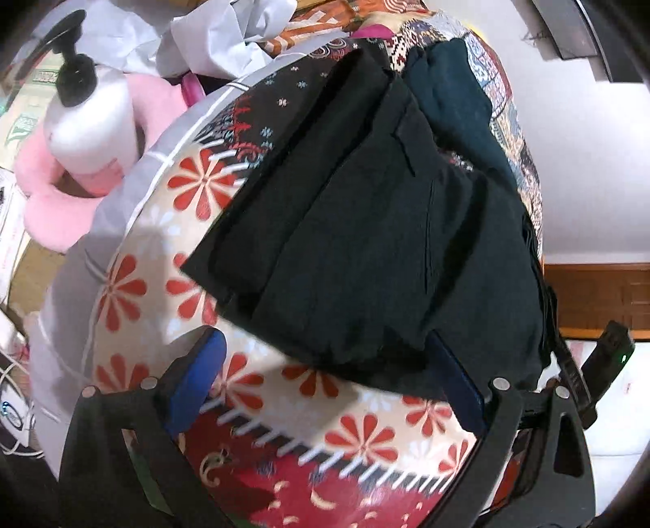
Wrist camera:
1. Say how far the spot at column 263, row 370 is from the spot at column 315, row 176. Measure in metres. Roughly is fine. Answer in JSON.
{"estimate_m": 0.10}
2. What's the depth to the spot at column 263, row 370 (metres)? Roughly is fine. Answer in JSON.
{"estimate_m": 0.11}
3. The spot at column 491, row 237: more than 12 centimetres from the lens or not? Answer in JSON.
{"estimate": true}
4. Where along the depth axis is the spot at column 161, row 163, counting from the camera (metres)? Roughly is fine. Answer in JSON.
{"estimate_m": 0.12}
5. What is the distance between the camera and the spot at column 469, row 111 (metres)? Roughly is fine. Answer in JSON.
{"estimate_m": 0.31}
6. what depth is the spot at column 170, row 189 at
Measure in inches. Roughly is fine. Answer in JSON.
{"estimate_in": 4}
